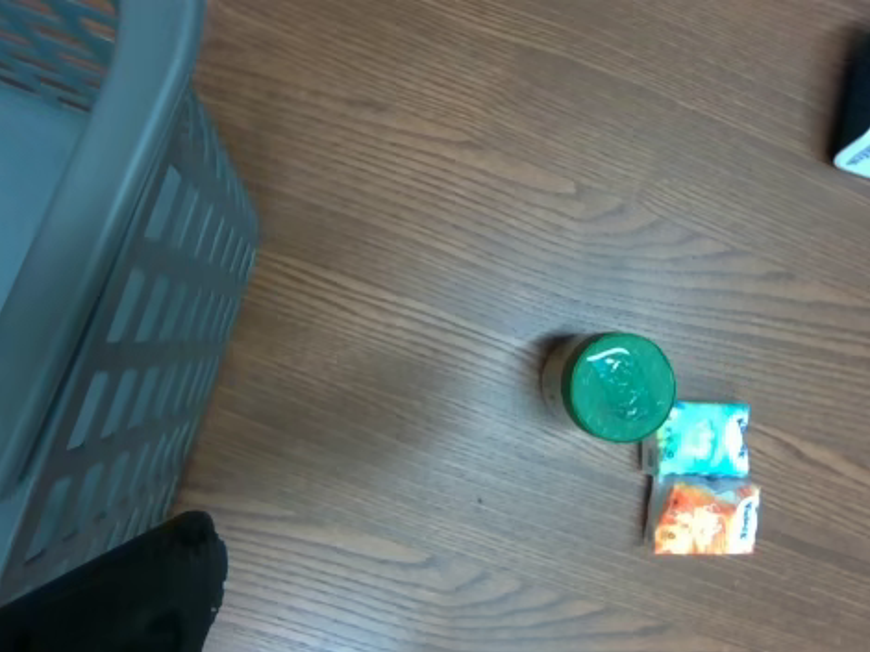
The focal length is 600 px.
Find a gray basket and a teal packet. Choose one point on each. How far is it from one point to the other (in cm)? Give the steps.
Gray basket: at (93, 238), depth: about 13.3 cm
Teal packet: at (696, 445), depth: about 41.6 cm
Difference across the image: about 24.0 cm
Depth difference = 41.6 - 13.3 = 28.3 cm
Distance = sqrt(difference across the image^2 + depth difference^2) = sqrt(24.0^2 + 28.3^2) = 37.1 cm
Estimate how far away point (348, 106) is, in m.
0.417
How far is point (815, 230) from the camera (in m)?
0.470
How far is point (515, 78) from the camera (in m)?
0.437
